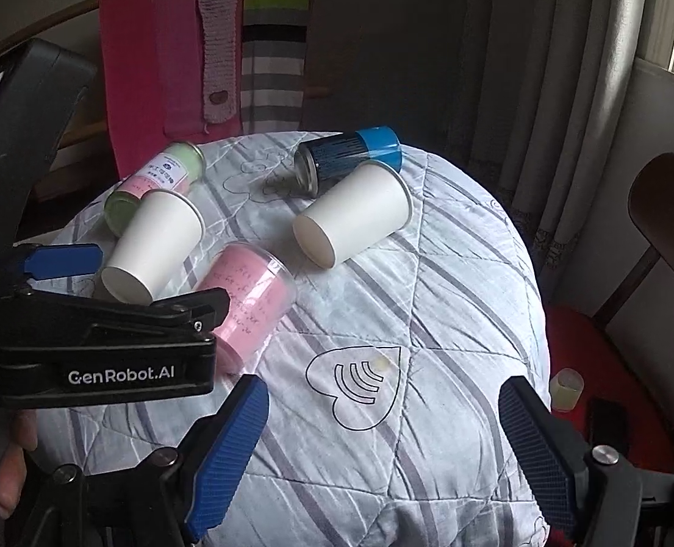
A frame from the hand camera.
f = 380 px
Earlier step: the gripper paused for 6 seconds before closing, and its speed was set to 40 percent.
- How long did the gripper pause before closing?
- The gripper paused for 6 seconds before closing.
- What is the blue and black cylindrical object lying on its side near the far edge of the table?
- It is a drink can.
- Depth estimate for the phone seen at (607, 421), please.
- 17.5 inches
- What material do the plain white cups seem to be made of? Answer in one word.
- Paper
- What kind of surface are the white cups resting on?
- They are resting on a round table covered with a quilted, striped pale cloth.
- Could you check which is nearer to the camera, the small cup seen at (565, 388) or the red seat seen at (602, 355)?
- the small cup
